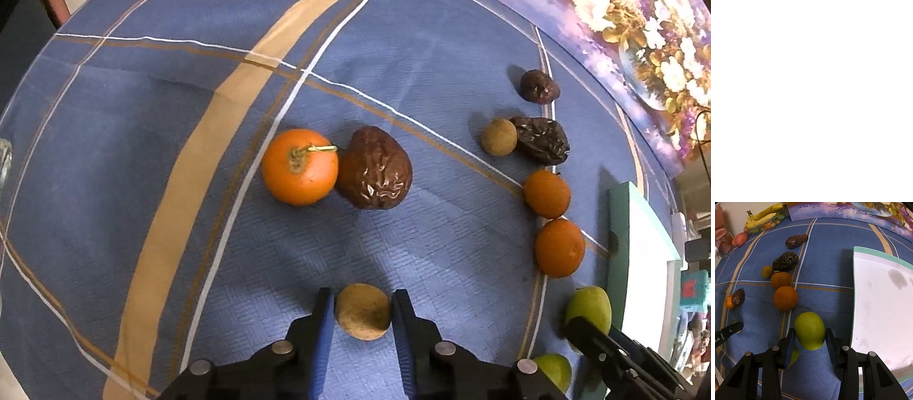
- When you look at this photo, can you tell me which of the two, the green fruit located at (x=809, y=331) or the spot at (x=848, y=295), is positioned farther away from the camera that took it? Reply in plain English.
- Looking at the green fruit located at (x=809, y=331) and the spot at (x=848, y=295), the one further back is the spot at (x=848, y=295).
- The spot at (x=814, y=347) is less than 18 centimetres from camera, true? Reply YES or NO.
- YES
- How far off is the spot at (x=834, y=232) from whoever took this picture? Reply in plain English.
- The camera sees the spot at (x=834, y=232) at a depth of 19.6 centimetres.
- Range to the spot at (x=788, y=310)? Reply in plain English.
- The camera sees the spot at (x=788, y=310) at a depth of 13.6 centimetres.
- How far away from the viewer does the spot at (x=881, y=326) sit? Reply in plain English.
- From the viewpoint of this photo, the spot at (x=881, y=326) is 11.8 centimetres away.
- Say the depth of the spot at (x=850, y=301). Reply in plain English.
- The camera sees the spot at (x=850, y=301) at a depth of 14.1 centimetres.
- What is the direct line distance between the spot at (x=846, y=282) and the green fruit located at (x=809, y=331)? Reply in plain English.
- The actual distance between the spot at (x=846, y=282) and the green fruit located at (x=809, y=331) is close to 10.2 centimetres.
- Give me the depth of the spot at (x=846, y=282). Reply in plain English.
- The estimated depth of the spot at (x=846, y=282) from the camera is 15.2 centimetres.
